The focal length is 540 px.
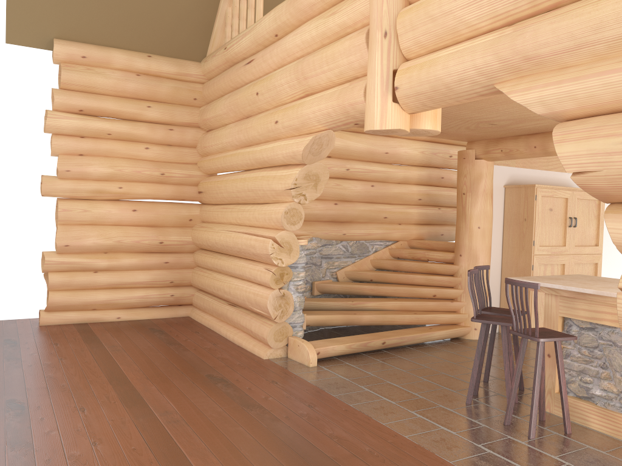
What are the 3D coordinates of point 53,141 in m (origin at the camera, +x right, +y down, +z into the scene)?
(-3.91, -1.39, 8.19)

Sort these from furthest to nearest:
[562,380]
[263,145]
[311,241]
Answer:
[311,241]
[263,145]
[562,380]

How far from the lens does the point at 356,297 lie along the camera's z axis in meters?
8.97

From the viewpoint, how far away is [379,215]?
8.97 meters

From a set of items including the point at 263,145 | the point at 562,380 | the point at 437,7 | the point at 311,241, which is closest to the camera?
the point at 437,7

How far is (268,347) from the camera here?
686 centimetres

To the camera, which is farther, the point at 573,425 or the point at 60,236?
the point at 60,236

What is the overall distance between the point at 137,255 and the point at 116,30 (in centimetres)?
357

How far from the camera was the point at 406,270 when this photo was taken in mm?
8850

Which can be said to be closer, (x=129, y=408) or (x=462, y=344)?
(x=129, y=408)

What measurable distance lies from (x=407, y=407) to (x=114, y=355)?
3699 mm

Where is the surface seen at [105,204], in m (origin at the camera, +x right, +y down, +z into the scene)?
(-3.31, -0.47, 8.70)

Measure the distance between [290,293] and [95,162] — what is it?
4015 mm

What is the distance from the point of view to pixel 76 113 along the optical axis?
8380 millimetres

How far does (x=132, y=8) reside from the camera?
8271mm

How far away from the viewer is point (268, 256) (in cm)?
670

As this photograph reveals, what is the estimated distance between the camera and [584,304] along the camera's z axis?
192 inches

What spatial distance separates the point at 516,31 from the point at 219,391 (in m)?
4.21

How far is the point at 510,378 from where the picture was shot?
517cm

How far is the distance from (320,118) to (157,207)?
14.3 ft

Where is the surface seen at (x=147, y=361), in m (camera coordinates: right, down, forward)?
(-1.97, 1.55, 6.47)

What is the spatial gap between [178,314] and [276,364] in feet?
11.0
